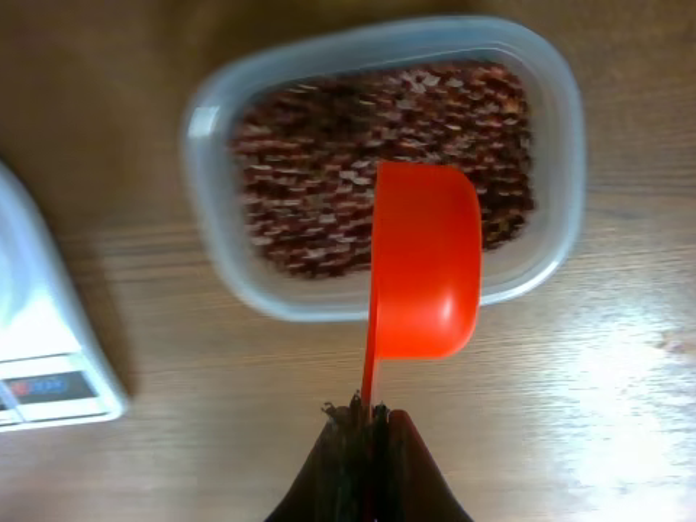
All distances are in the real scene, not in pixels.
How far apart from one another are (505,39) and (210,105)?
11.7 cm

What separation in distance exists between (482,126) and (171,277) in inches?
8.41

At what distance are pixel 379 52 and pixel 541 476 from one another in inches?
11.83

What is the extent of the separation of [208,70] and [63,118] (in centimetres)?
9.5

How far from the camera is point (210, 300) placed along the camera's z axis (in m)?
0.312

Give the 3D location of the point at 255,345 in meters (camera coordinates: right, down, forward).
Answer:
(-0.061, 0.057, 0.319)

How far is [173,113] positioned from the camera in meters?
0.273

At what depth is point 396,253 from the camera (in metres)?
0.111

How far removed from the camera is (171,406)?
34.9cm

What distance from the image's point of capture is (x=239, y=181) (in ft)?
0.725

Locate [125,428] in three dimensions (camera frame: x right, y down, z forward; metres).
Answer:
(-0.167, 0.126, 0.364)

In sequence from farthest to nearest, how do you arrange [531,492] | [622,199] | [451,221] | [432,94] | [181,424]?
[181,424] → [531,492] → [622,199] → [432,94] → [451,221]

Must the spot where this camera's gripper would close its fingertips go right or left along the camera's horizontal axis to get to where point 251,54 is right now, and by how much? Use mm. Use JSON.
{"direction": "left", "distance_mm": 57}

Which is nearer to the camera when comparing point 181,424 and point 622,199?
point 622,199

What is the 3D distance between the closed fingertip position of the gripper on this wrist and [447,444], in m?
0.257

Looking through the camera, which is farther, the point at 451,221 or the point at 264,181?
the point at 264,181

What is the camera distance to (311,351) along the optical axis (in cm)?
31.4

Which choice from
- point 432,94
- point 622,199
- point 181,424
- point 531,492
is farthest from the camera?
point 181,424

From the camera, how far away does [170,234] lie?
300mm

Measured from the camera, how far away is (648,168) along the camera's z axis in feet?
0.791

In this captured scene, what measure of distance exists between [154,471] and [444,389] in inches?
9.39

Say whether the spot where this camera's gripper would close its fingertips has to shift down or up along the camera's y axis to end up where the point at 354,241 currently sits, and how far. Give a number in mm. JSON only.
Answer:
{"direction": "up", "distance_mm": 44}

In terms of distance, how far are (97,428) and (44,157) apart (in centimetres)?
20.4

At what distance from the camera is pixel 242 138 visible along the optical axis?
215mm

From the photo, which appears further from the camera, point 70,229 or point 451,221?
point 70,229

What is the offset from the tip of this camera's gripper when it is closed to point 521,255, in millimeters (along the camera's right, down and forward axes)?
(73, -37, 115)

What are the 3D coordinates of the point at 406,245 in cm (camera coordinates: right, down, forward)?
(1.4, -0.4, 11.1)
